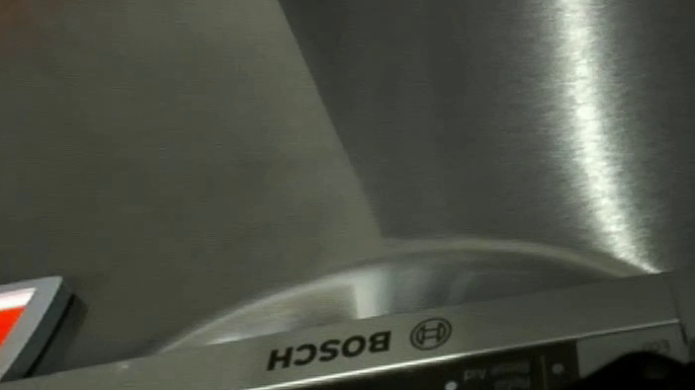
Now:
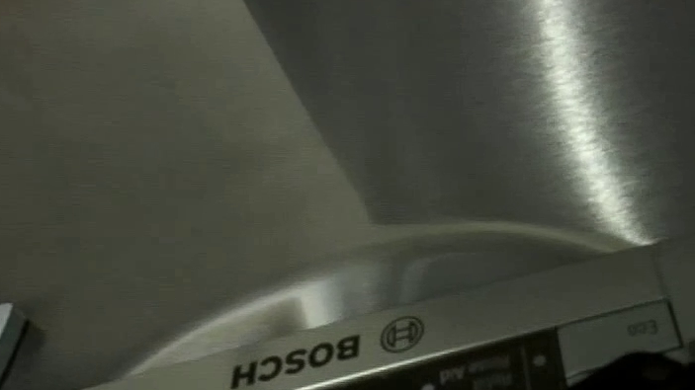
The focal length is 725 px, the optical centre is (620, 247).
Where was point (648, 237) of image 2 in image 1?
[661, 266]
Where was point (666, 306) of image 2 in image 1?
[679, 328]
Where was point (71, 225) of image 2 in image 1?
[118, 211]
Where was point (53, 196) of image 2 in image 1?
[103, 183]
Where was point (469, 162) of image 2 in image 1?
[499, 184]
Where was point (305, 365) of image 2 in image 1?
[338, 354]
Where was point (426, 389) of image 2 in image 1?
[450, 386]
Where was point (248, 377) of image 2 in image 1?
[284, 361]
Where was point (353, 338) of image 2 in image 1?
[384, 333]
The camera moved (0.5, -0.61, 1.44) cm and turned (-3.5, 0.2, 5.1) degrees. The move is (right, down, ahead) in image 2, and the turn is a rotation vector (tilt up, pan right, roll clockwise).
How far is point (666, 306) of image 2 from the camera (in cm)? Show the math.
In image 1: (679, 328)
Lens distortion: small
Corrected for the turn = (679, 328) rotated by (3.5, -0.2, -5.1) degrees = (681, 278)
Disparity in y = 278 - 306 = -28 px
Pixels from centre = 278 - 247 = 31 px
Depth = (focal length * move down - pixels from centre * move ahead) / disparity = (725 * (-0.61) - 31 * 1.44) / (-28) = (-442.25 - 44.64) / (-28) = -486.89 / (-28) = 17.4 cm
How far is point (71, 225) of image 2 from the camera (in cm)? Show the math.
In image 1: (118, 211)
Lens distortion: small
Corrected for the turn = (118, 211) rotated by (3.5, -0.2, -5.1) degrees = (110, 212)
Disparity in x = 110 - 71 = 39 px
Pixels from centre = 110 - 620 = -510 px
Depth = (focal length * move right - pixels from centre * move ahead) / disparity = (725 * 0.5 - (-510) * 1.44) / 39 = (362.5 - (-734.4)) / 39 = 1096.9 / 39 = 28.1 cm
